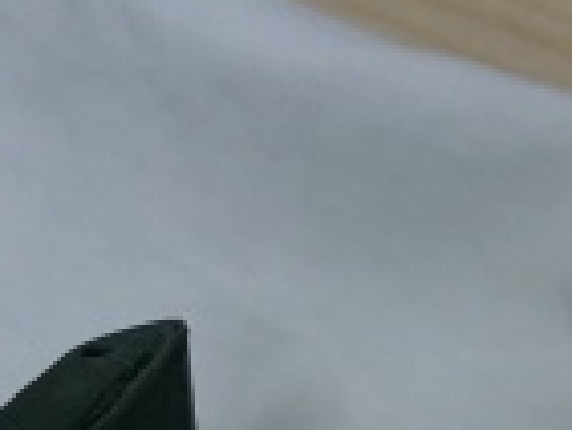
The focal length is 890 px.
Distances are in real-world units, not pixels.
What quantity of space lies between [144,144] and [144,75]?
0.053ft

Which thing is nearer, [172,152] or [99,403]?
[99,403]

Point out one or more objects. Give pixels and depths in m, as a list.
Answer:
- cloth [415, 346]: 0.105 m

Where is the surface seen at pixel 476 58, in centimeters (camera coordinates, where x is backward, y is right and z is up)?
(-16.4, 3.6, 2.9)

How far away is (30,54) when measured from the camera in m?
0.163

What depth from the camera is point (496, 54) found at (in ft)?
0.538

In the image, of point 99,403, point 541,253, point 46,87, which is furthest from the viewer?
point 46,87

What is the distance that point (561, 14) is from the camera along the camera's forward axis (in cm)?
16.8

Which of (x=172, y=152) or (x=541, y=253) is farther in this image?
(x=172, y=152)

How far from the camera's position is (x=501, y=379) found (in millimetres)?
98

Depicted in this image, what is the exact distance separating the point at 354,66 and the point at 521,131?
2.4 cm

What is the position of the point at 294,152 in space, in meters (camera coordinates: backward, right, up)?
(-0.123, 0.002, 0.008)

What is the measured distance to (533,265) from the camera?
0.107 meters

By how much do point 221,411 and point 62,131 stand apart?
6.6 centimetres

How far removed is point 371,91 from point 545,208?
2.8cm

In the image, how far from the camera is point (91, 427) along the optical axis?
0.249 feet

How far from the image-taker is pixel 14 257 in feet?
0.429

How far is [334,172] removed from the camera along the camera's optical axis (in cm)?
12.0
